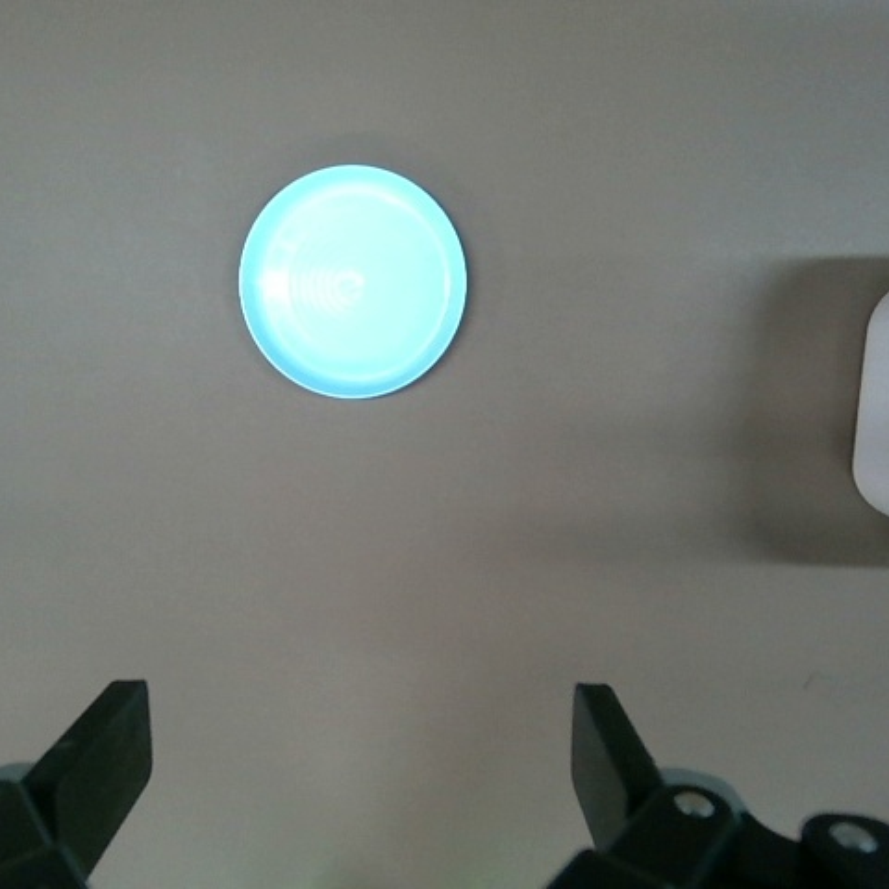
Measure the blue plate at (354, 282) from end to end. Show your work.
Actual span ≈ 18.5 cm
Edges: (352, 165), (352, 397)
Apparent span = 397 - 165 = 232 px
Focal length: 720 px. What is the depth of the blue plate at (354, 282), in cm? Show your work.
Distance from the camera = focal length · actual span / apparent span = 720 · 18.5 / 232 = 57.4 cm
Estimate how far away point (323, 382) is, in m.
0.601
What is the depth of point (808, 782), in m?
0.645
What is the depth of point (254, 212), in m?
0.591
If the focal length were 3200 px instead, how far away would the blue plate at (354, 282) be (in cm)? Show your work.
Distance from the camera = focal length · actual span / apparent span = 3200 · 18.5 / 232 = 255.2 cm
